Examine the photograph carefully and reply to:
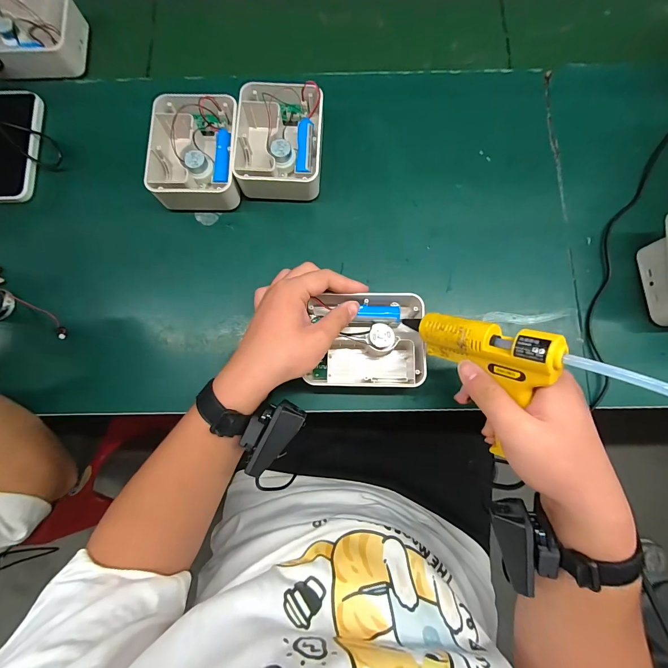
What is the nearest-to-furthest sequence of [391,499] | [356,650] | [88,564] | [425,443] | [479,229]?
1. [356,650]
2. [88,564]
3. [479,229]
4. [391,499]
5. [425,443]

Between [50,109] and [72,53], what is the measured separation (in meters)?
0.09

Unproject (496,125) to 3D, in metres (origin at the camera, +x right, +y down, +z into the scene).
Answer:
(0.208, -0.268, 0.409)

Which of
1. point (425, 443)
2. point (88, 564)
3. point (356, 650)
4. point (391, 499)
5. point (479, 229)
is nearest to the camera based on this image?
point (356, 650)

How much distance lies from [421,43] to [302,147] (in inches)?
10.93

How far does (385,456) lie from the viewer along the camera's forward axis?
0.59 metres

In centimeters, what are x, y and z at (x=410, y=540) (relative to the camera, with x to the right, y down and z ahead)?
(8.7, 23.6, 36.4)

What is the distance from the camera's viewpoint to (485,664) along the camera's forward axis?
265 millimetres

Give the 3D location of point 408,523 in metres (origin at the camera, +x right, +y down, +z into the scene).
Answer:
(0.095, 0.239, 0.403)

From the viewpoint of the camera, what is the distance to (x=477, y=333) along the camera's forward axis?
0.26 m

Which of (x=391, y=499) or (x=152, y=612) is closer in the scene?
(x=152, y=612)

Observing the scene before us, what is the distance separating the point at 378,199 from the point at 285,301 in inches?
8.02

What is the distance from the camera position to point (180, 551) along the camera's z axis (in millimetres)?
316

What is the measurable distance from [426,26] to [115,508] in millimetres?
731

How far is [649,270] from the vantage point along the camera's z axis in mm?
368

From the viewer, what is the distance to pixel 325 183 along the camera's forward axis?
40.0cm

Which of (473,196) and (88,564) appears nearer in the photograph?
(88,564)

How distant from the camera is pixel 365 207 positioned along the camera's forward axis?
39.9cm

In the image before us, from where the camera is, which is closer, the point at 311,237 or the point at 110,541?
the point at 110,541

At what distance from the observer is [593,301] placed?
0.37 metres

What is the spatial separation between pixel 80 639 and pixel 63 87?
0.60m

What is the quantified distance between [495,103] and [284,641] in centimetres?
61.3

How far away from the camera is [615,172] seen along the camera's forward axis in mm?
403
